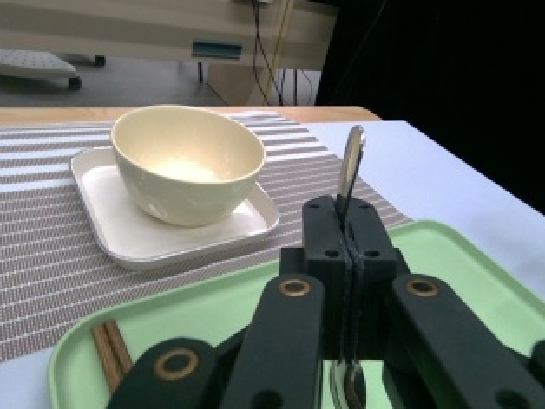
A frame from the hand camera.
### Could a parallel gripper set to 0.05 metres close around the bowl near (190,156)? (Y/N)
N.

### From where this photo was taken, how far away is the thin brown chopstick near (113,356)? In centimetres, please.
20.9 centimetres.

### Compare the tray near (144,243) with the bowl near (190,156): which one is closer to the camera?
The tray.

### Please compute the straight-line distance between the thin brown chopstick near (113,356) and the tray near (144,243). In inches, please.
3.8 inches.

